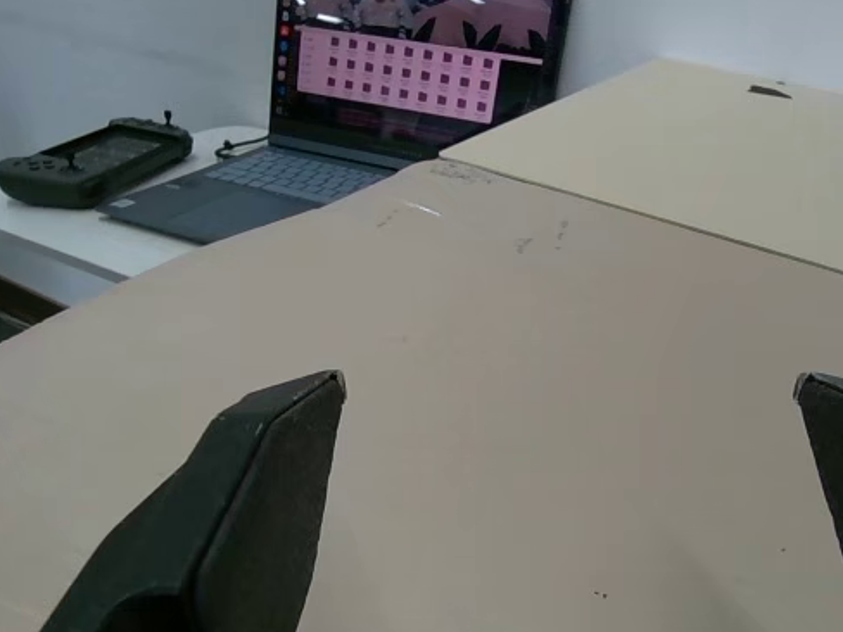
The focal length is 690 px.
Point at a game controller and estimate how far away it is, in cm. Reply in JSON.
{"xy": [90, 159], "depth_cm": 61.4}
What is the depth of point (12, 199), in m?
0.589
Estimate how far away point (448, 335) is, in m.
0.213
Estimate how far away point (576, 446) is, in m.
0.175
